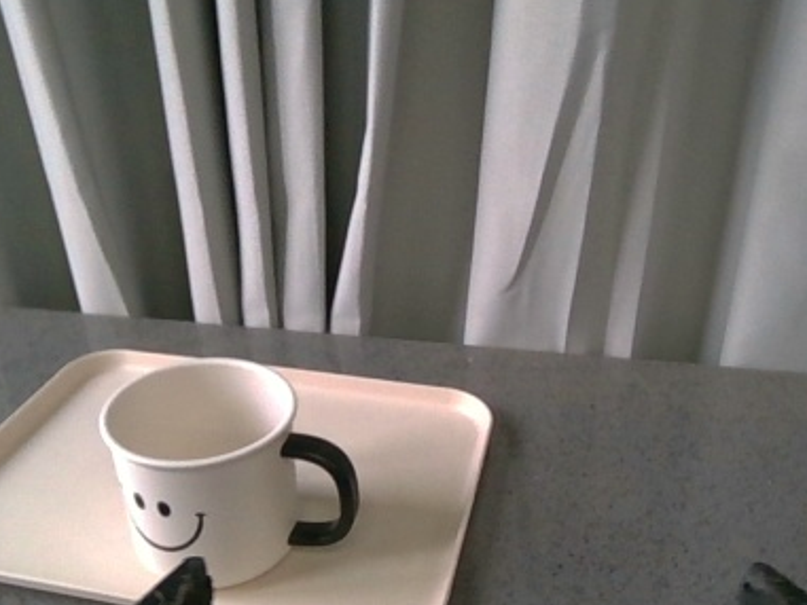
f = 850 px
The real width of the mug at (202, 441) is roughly 99 mm.
